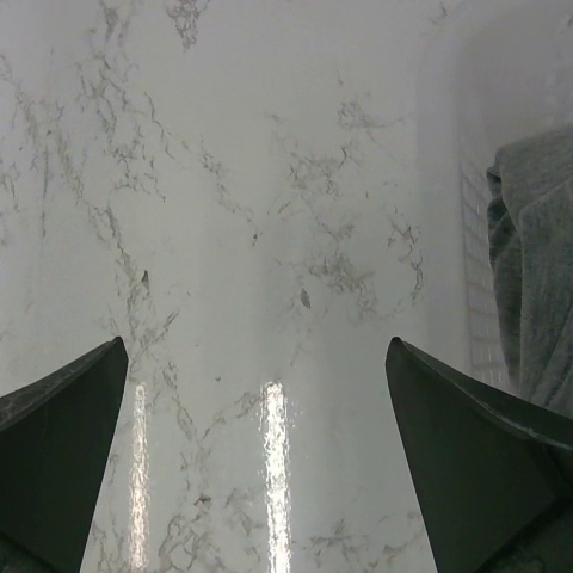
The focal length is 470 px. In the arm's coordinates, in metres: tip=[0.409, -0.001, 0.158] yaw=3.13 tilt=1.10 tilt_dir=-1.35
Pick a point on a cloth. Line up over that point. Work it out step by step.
Cloth: at (566, 211)
Where the gripper would land: (356, 361)
Error right in the image ≈ 0.095 m
Error up in the image ≈ 0.044 m
Image right, in the arm's axes = (cos(yaw), sin(yaw)) = (cos(3.13), sin(3.13)) = (-1.000, 0.012)
Image up, in the arm's axes = (-sin(yaw), cos(yaw)) = (-0.012, -1.000)
Move = error right × image right + error up × image up = 0.095 × (-1.000, 0.012) + 0.044 × (-0.012, -1.000) = (-0.096, -0.043) m
Target = tip + move = (0.409, -0.001) + (-0.096, -0.043) = (0.313, -0.044) m
Distance to move = √((-0.096)² + (-0.043)²) = 0.105 m
Lined up to begin with (within 0.02 m)? 0.105 ≥ 0.02, so no
